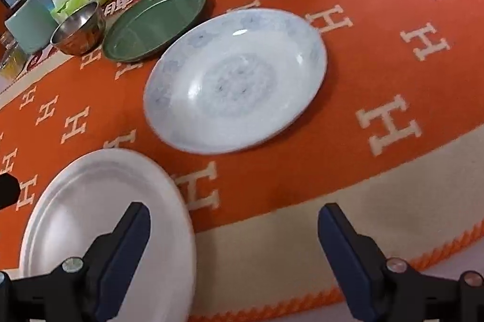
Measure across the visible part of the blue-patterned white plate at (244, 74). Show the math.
True size ≈ 17.6 cm
Edge pixels: (145, 114), (324, 48)
Apparent size = sqrt((324 - 145)^2 + (114 - 48)^2) = 191 px
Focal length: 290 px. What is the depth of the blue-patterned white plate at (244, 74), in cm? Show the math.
Depth = focal length * true size / apparent size = 290 * 17.6 / 191 = 26.7 cm
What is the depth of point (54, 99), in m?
0.411
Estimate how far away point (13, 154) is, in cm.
37.7
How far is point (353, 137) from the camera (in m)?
0.219
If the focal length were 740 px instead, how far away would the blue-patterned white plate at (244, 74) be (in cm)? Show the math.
Depth = focal length * true size / apparent size = 740 * 17.6 / 191 = 68.2 cm
